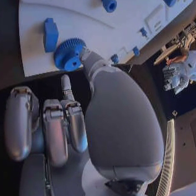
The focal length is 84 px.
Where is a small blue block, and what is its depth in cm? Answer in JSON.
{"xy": [49, 35], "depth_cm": 6.5}
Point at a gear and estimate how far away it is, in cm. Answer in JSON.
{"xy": [70, 53], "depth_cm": 12.0}
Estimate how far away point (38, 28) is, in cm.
7.4
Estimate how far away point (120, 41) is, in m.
0.186
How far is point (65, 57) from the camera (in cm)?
12.2
